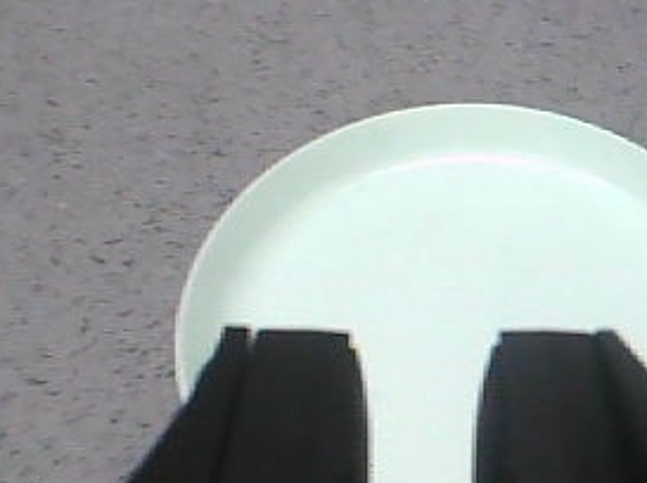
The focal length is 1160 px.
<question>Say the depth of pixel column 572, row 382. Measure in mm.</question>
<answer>Approximately 104 millimetres</answer>
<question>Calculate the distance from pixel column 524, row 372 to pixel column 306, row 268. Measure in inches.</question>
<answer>Approximately 11.4 inches</answer>
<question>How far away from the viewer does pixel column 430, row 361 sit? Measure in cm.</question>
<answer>Approximately 36.9 centimetres</answer>
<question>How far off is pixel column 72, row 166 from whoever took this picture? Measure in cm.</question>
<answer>Approximately 44.3 centimetres</answer>
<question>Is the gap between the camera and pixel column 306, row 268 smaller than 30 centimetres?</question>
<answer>No</answer>
